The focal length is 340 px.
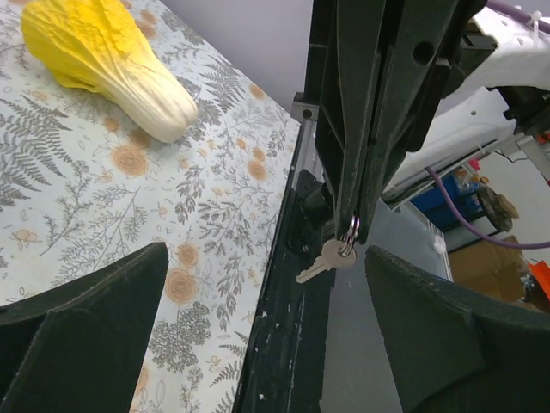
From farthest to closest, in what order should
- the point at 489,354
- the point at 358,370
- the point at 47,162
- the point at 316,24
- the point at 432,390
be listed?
the point at 358,370
the point at 47,162
the point at 316,24
the point at 432,390
the point at 489,354

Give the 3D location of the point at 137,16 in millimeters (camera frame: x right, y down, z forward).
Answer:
(-223, -330, 571)

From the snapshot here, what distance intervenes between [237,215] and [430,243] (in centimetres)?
66.9

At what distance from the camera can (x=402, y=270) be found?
0.11 metres

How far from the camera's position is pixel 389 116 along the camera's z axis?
137 millimetres

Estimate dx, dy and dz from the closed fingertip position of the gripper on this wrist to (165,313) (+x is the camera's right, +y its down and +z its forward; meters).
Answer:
(-0.111, 0.095, 0.217)

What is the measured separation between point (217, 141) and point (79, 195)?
0.24 meters

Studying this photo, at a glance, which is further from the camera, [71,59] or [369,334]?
[369,334]

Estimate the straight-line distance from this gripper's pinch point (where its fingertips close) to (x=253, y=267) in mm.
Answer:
335

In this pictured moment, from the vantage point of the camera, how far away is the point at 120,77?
396 mm

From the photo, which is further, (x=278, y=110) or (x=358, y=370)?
(x=278, y=110)

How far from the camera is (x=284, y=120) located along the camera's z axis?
2.387ft

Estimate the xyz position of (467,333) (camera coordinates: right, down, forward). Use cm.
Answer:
(4.3, 2.7, 7.2)

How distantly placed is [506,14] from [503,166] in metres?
2.61

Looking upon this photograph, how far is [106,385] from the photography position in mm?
94

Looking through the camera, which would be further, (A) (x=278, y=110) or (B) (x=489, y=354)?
(A) (x=278, y=110)

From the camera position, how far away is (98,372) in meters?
0.09

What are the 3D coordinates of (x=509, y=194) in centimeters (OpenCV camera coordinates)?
(172.1, -11.1, 238.1)

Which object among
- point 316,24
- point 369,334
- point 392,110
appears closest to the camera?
point 392,110

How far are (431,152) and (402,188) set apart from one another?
0.20m

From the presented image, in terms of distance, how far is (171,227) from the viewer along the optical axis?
0.42 metres

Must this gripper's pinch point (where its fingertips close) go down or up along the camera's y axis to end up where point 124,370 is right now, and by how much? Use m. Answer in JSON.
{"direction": "down", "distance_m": 0.033}

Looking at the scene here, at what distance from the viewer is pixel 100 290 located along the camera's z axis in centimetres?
9.1

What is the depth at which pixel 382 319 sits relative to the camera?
124 millimetres

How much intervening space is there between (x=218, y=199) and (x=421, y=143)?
0.35 meters

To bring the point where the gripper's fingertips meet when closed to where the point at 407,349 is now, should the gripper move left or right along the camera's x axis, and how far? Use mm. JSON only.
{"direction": "right", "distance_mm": 44}

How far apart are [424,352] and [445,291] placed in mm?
18
